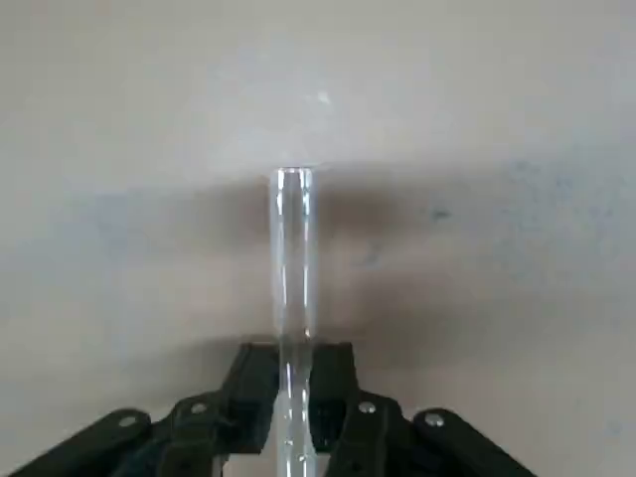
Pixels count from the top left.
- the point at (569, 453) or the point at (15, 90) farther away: the point at (569, 453)
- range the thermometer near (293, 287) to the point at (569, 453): 16 centimetres
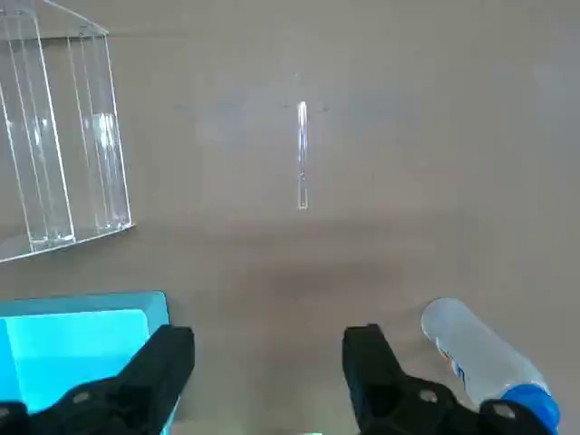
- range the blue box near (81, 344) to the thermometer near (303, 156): 51 centimetres
